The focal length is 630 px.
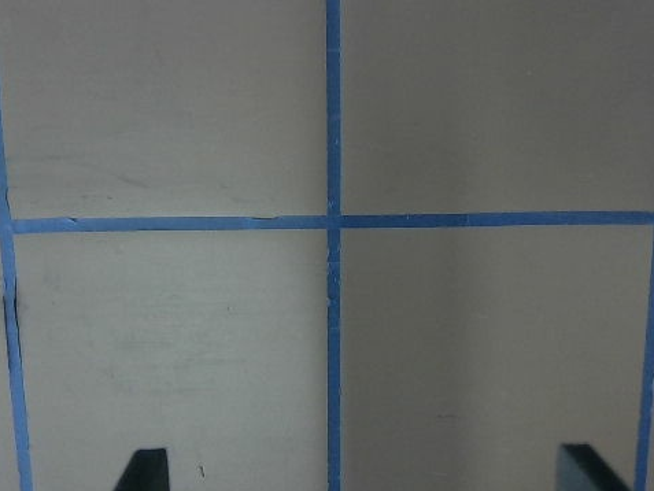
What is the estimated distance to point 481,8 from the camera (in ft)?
1.45

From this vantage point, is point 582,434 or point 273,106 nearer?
point 273,106

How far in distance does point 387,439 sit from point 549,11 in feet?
1.10

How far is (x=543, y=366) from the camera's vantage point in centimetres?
48.9

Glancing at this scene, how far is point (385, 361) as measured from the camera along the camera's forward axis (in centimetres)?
48.5

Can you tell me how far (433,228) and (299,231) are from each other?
0.324 ft

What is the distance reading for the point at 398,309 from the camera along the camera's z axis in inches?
18.81

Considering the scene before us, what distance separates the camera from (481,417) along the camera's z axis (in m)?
0.49

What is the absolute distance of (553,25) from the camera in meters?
0.44

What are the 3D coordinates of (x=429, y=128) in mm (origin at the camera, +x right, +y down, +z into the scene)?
(74, -84, 454)

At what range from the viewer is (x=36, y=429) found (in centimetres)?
48.7

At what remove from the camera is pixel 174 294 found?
47.0 centimetres

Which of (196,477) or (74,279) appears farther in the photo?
(196,477)

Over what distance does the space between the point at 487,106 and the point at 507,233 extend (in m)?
0.09

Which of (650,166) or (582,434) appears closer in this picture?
(650,166)

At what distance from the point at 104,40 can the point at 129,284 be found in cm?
17.6

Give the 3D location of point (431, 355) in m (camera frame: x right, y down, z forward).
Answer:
(0.079, 0.084, 0.485)

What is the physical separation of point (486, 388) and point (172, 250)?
10.22 inches

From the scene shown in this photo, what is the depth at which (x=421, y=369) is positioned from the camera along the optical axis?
1.597 feet

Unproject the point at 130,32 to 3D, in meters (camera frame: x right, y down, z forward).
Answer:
(-0.137, -0.149, 0.436)

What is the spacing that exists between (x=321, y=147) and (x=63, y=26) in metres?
0.20
